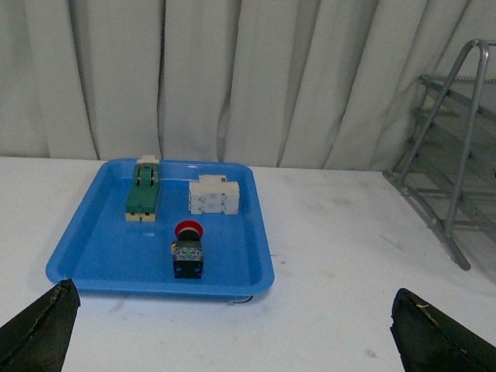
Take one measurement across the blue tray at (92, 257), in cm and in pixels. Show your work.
True size: about 26.2 cm
Opposite edges: (70, 222), (265, 234)
Apparent size = sqrt((265 - 70)^2 + (234 - 222)^2) = 195 px
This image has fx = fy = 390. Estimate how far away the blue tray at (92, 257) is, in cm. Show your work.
Distance = focal length * true size / apparent size = 390 * 26.2 / 195 = 52.4 cm
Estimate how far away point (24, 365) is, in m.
0.07
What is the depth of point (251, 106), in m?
0.68
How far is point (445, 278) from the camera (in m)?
0.50
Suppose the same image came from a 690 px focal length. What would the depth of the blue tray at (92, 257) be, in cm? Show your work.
Distance = focal length * true size / apparent size = 690 * 26.2 / 195 = 92.7 cm
